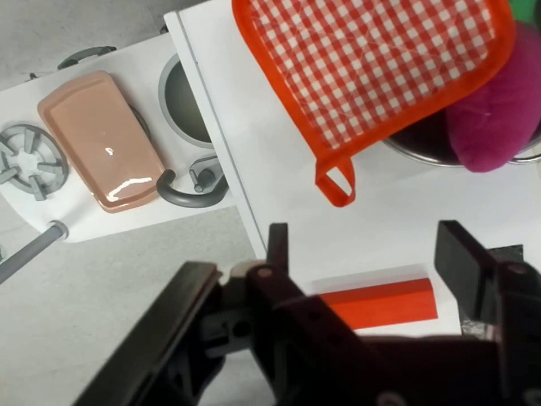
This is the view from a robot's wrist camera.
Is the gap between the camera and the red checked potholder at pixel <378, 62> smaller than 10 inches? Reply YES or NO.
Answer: YES
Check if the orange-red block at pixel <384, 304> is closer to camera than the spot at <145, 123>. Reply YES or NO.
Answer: YES
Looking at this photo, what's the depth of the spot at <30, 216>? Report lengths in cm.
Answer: 81.3 centimetres
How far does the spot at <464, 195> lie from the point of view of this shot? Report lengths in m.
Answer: 0.273 metres
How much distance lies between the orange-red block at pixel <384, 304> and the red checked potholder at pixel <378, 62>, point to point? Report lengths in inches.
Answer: 7.2 inches
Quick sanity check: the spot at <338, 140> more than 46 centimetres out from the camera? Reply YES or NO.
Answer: NO
